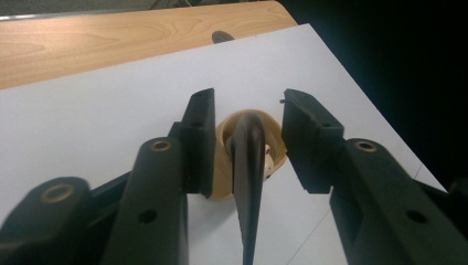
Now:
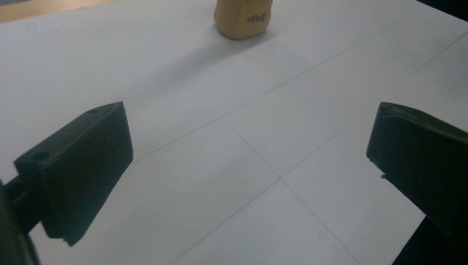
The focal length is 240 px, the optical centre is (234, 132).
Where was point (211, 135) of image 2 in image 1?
out of view
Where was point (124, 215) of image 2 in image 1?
out of view
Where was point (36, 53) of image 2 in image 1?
out of view
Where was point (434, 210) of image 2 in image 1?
on the gripper
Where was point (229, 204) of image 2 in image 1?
out of view
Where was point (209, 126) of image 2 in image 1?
out of view
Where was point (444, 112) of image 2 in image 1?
out of view
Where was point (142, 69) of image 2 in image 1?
out of view
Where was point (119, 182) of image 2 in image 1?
out of view
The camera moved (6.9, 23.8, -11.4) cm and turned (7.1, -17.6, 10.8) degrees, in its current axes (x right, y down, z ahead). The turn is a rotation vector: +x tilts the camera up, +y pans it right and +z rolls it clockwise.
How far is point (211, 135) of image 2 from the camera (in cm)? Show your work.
In image 1: out of view, so can't triangulate
Depth by eye ~ 25.0 cm
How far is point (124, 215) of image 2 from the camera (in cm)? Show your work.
In image 1: out of view, so can't triangulate
Depth by eye ~ 19.1 cm
